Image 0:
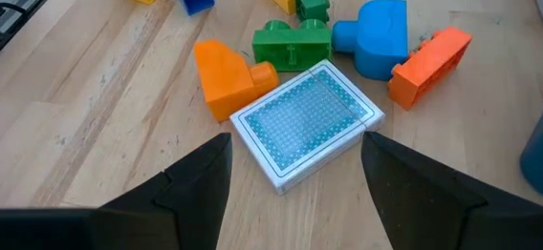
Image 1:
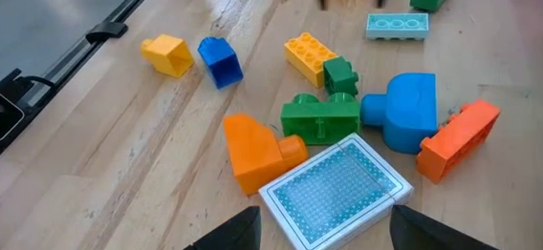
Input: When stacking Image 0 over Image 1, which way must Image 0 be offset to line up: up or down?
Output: down
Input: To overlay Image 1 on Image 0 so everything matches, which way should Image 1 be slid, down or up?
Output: up
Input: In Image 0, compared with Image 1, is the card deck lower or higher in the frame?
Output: higher
